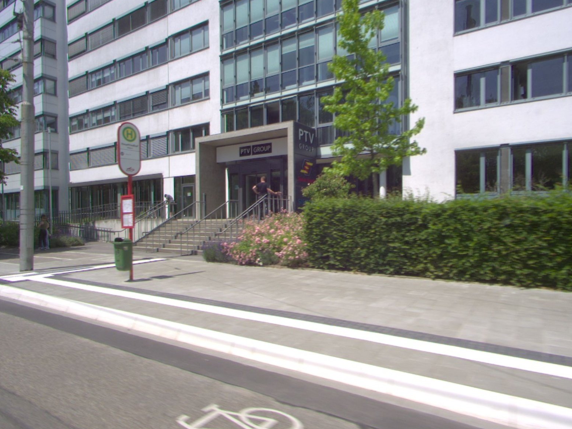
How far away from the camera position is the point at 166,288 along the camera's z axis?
766 cm

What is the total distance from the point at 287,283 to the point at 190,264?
14.4 ft

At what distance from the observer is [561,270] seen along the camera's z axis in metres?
6.53

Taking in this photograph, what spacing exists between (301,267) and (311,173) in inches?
322

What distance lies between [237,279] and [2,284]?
5.28m

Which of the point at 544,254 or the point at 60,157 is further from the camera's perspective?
the point at 60,157

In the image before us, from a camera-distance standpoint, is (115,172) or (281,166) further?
(115,172)

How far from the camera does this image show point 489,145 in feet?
46.3

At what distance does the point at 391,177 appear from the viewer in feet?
59.0

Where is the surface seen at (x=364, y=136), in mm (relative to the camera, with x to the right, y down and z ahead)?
(2134, -2049, 9832)

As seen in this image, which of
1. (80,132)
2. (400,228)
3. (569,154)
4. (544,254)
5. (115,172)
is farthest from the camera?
(80,132)

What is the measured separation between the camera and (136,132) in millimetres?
8844

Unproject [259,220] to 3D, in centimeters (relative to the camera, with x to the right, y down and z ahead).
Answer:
(-114, 24, 1570)

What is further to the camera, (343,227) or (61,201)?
(61,201)

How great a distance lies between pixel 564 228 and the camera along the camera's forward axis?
6.48 meters

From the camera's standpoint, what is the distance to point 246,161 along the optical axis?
21.0 metres

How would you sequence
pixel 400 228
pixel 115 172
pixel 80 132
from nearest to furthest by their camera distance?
pixel 400 228 → pixel 115 172 → pixel 80 132

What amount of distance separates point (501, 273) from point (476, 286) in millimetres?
568

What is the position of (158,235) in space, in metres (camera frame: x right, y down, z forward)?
(-5.84, 0.90, 17.03)

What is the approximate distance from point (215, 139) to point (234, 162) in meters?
2.48

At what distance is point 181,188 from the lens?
25963mm

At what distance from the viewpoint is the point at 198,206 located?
20056 mm

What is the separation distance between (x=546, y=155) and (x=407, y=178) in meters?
6.32
